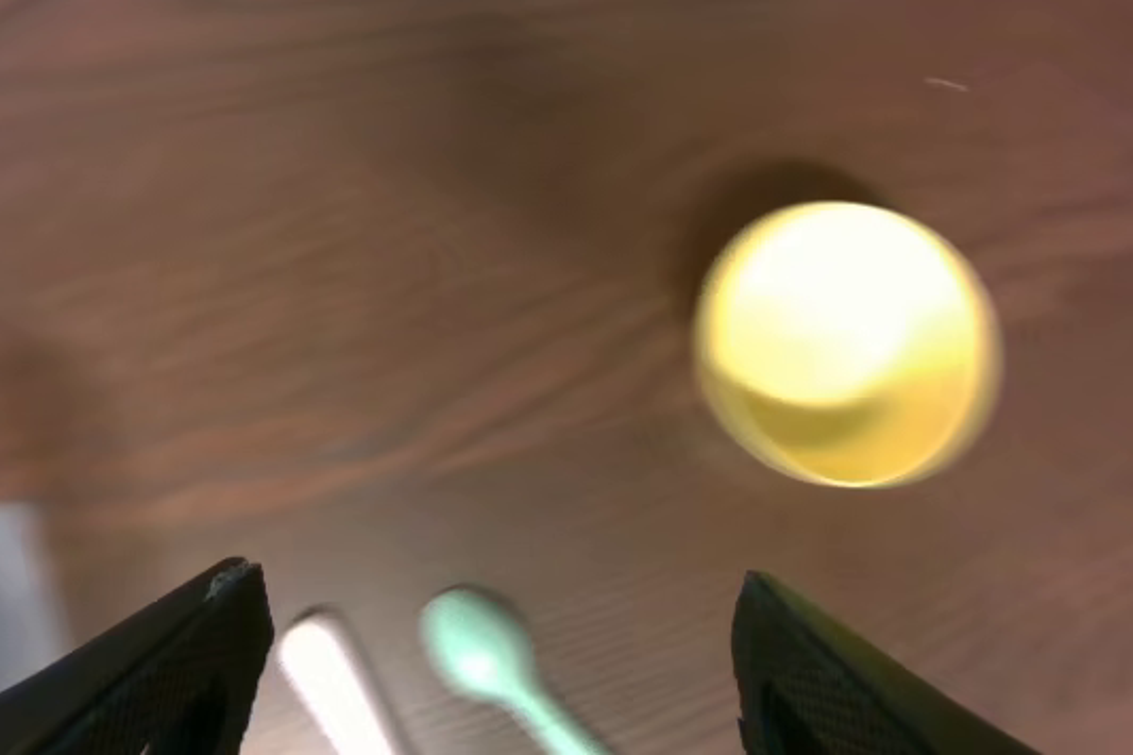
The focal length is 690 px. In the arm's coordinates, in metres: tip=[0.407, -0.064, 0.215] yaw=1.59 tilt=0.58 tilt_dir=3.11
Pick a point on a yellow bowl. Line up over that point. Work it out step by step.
Yellow bowl: at (849, 358)
Going straight down, the gripper lands at: (478, 518)
Gap right in the picture ≈ 0.175 m
Gap up in the picture ≈ 0.075 m
Picture right, in the arm's axes = (cos(yaw), sin(yaw)) = (cos(1.59), sin(1.59)) = (-0.019, 1.000)
Picture up, in the arm's axes = (-sin(yaw), cos(yaw)) = (-1.000, -0.019)
Move = gap right · picture right + gap up · picture up = 0.175 · (-0.019, 1.000) + 0.075 · (-1.000, -0.019) = (-0.078, 0.174) m
Goal = tip + move = (0.407, -0.064) + (-0.078, 0.174) = (0.329, 0.110) m
Length of the move = √((-0.078)² + 0.174²) = 0.191 m
Lined up to begin with (within 0.02 m)? 0.191 ≥ 0.02, so no
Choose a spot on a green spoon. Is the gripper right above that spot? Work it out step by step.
Green spoon: at (477, 639)
Going straight down, the gripper lands at: (478, 518)
Gap right in the picture ≈ -0.001 m
Gap up in the picture ≈ -0.053 m
Picture right, in the arm's axes = (cos(yaw), sin(yaw)) = (cos(1.59), sin(1.59)) = (-0.019, 1.000)
Picture up, in the arm's axes = (-sin(yaw), cos(yaw)) = (-1.000, -0.019)
Move = gap right · picture right + gap up · picture up = -0.001 · (-0.019, 1.000) + (-0.053) · (-1.000, -0.019) = (0.053, 0.000) m
Goal = tip + move = (0.407, -0.064) + (0.053, 0.000) = (0.460, -0.064) m
Length of the move = √(0.053² + 0.000²) = 0.053 m
Lined up (within 0.02 m)? 0.053 ≥ 0.02, so no
